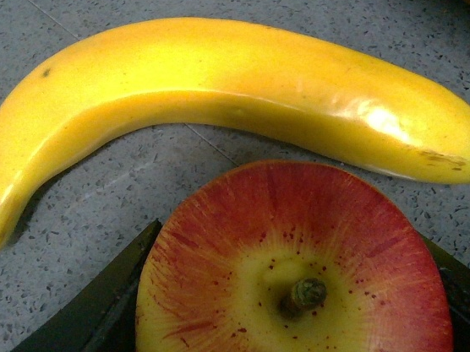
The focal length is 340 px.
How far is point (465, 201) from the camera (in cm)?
12.9
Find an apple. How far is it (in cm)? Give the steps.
Location: (299, 268)
Edge pixels: (148, 256), (431, 256)
Apparent size = 431 - 148 = 283 px
Actual size ~ 5.6 cm
Distance = focal length * actual size / apparent size = 340 * 5.6 / 283 = 6.7 cm
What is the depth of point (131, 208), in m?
0.138
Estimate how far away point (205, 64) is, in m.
0.118
